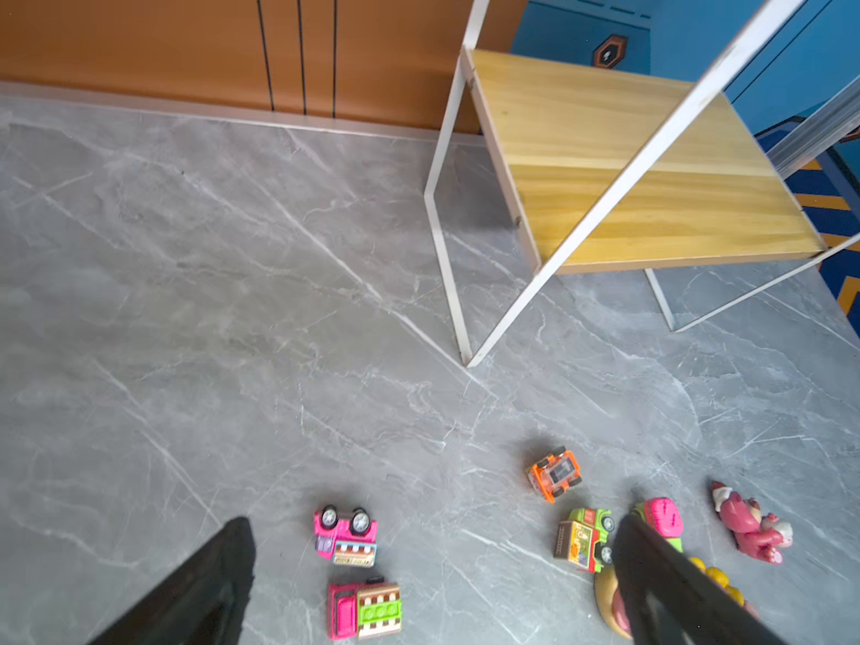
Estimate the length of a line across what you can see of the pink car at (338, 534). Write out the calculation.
Real size ≈ 4.3 cm
Edge pixels: (315, 532), (375, 538)
Size in pixels = sqrt((375 - 315)^2 + (538 - 532)^2) = 60 px
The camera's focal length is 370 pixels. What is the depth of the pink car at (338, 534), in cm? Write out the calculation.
Depth = focal length * real size / size in pixels = 370 * 4.3 / 60 = 26.5 cm
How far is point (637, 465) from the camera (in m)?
0.377
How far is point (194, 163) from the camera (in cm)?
38.3
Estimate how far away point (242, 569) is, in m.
0.088
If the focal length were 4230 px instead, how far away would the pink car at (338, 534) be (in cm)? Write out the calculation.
Depth = focal length * real size / size in pixels = 4230 * 4.3 / 60 = 303.1 cm
